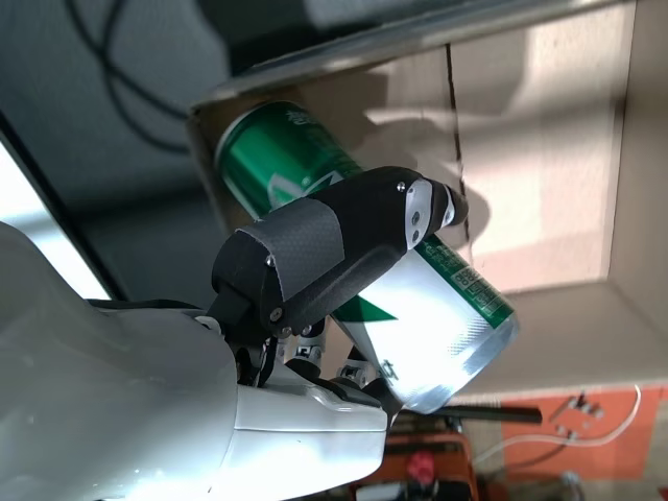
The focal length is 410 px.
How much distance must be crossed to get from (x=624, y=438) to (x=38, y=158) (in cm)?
177.9

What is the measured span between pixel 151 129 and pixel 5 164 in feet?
0.41

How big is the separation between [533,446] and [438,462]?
1.477 ft

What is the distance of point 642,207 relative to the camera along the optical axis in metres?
0.24

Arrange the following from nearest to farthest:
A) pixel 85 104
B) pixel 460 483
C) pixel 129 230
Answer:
1. pixel 85 104
2. pixel 129 230
3. pixel 460 483

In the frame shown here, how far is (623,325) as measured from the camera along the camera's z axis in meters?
0.26

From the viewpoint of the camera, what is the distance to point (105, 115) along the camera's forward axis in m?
0.28

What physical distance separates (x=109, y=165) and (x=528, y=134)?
0.947 feet

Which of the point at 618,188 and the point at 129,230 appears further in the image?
the point at 129,230

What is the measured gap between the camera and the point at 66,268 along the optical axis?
1.164 ft

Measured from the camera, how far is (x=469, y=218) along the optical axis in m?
0.29

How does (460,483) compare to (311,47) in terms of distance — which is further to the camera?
(460,483)

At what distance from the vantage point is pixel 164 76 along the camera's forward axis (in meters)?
0.26

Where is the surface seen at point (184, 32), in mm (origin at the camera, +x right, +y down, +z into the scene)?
(-90, -130, 240)

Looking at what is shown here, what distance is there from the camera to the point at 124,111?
271 millimetres

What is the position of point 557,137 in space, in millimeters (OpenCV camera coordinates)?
(137, -72, 253)

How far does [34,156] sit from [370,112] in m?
0.25

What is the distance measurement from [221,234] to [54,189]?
0.438 feet

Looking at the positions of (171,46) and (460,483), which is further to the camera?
(460,483)

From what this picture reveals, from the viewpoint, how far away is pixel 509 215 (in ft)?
0.94

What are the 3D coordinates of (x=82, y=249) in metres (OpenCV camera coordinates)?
(-0.214, -0.003, 0.344)

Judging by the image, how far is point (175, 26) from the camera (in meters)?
0.24

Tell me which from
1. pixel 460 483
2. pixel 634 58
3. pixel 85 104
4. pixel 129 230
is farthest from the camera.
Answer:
pixel 460 483
